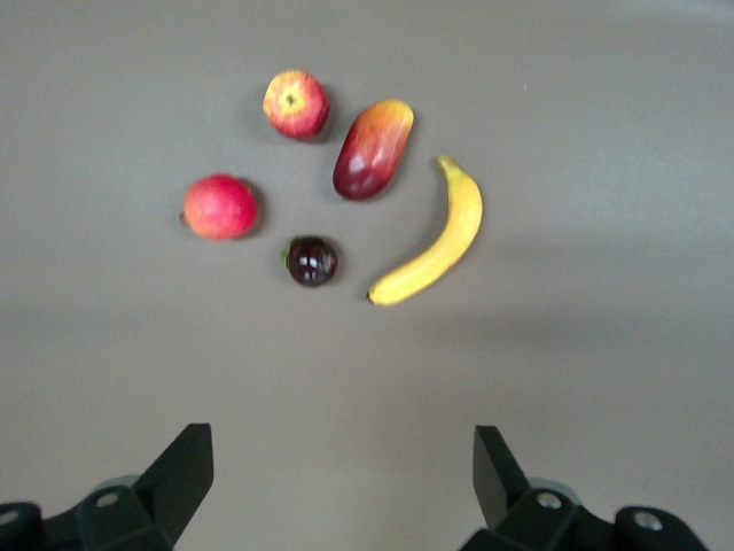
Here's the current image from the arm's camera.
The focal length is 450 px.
Q1. how much sideways and how much vertical for the gripper to target the banana
Give it in millimetres. Answer in a sentence.
A1. To point right at the banana, I need to shift 65 mm to the right and 40 mm up.

Q2. Compute the displacement from the fingertips to the apple @ (296, 103) in the end-effector frame. Give it in millimetres. Answer in a sentence.
A2. Relative to the jaws and in their own frame, the apple @ (296, 103) is 68 mm to the left, 220 mm up and 321 mm forward.

Q3. Determine the axial distance between the fingertips and the banana. Give it in millimetres. Answer in a sentence.
A3. Counting only the direction the gripper points, the banana is ahead of the jaw tips by 354 mm.

